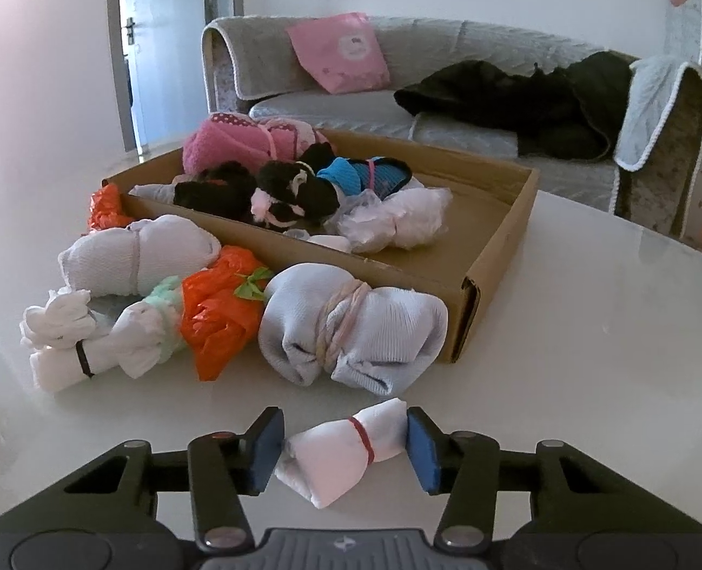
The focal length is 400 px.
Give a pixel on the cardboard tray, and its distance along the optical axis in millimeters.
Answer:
[487,261], 185 millimeters

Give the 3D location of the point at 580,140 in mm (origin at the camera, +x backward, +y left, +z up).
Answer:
(-856, -573, 379)

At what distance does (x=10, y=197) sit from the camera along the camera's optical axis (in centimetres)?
107.0

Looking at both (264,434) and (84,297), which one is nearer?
(264,434)

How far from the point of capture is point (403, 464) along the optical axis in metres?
0.15

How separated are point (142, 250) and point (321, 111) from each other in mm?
1148

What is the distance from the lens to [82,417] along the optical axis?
6.31 inches

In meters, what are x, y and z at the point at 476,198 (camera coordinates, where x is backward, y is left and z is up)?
(-0.367, -0.119, 0.084)

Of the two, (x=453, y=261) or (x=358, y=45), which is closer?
(x=453, y=261)

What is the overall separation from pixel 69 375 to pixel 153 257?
79mm

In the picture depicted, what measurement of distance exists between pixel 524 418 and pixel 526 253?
16.6 cm

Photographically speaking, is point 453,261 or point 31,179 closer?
point 453,261

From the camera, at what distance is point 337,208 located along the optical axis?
0.875 ft

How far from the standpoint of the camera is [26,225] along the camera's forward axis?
1.236ft

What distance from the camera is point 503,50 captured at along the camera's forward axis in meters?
1.27

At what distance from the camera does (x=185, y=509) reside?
118 millimetres

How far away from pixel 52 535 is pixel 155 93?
2678 mm

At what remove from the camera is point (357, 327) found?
161 millimetres
